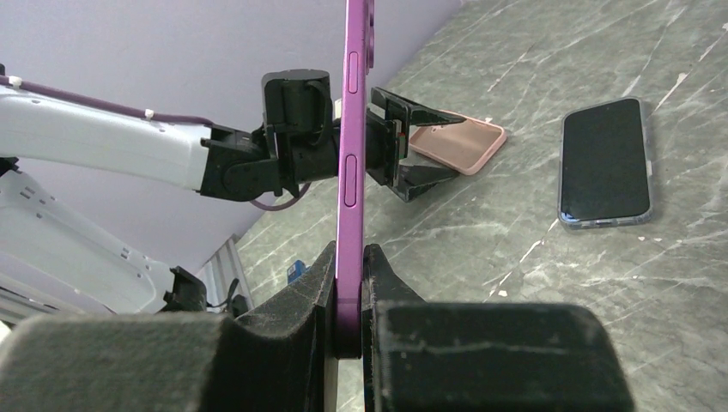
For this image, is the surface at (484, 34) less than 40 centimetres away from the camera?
No
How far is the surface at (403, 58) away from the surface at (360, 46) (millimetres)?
About 723 millimetres
